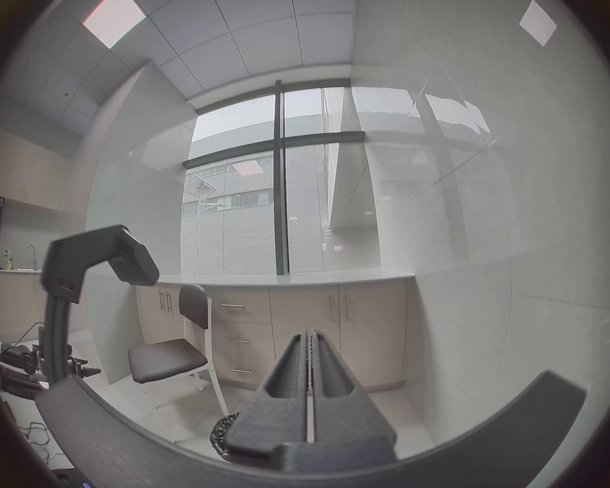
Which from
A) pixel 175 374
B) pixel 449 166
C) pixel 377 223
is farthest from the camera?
pixel 377 223

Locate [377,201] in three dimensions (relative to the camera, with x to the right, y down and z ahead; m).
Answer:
(0.615, -0.364, 1.371)

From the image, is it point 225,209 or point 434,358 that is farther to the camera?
point 225,209

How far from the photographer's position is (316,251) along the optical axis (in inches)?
56.95

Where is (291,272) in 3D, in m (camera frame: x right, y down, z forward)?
(-0.111, 0.245, 1.456)

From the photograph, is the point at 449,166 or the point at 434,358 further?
the point at 434,358

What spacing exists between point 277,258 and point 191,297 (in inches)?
28.27

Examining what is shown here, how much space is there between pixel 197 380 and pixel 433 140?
6.212 feet

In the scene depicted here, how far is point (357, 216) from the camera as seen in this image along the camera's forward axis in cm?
144.0

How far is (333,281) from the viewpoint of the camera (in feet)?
2.95

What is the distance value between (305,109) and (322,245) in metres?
1.49

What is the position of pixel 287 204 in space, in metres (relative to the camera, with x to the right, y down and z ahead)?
(-0.154, -0.355, 1.499)

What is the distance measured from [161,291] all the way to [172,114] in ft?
6.40

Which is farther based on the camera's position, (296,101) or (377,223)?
(296,101)

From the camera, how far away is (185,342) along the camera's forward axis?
82.4 centimetres

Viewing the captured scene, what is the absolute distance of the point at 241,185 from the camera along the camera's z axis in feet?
5.22

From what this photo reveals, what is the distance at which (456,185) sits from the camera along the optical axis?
45.9cm

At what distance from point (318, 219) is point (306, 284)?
0.71m

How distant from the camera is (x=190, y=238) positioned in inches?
64.96

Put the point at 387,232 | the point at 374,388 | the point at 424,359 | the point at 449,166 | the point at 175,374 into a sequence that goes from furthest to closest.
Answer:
the point at 387,232 > the point at 374,388 > the point at 424,359 > the point at 175,374 > the point at 449,166

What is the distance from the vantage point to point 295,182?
1508 millimetres

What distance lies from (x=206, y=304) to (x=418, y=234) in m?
1.10

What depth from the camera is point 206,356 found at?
71.0 cm
